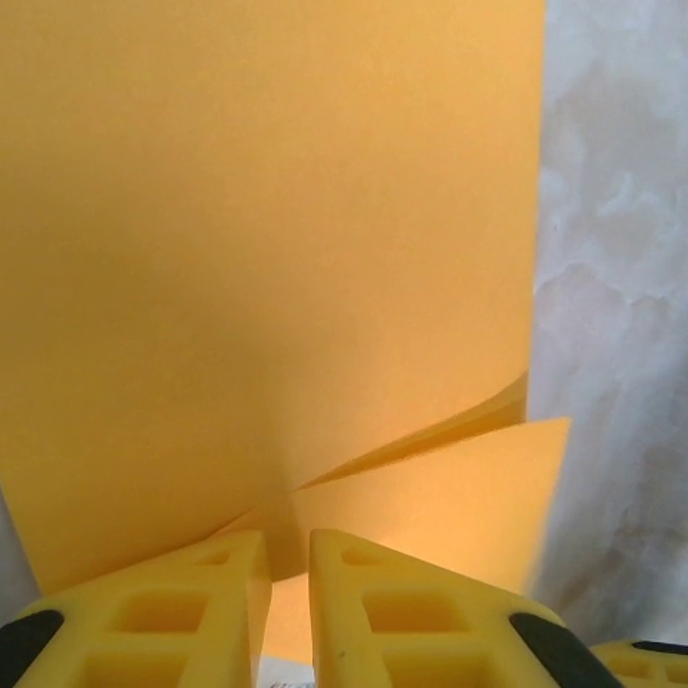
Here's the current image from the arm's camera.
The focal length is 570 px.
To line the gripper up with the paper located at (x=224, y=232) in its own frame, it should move 0.008 m left and 0.052 m up.
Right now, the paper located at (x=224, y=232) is 0.053 m from the gripper tips.
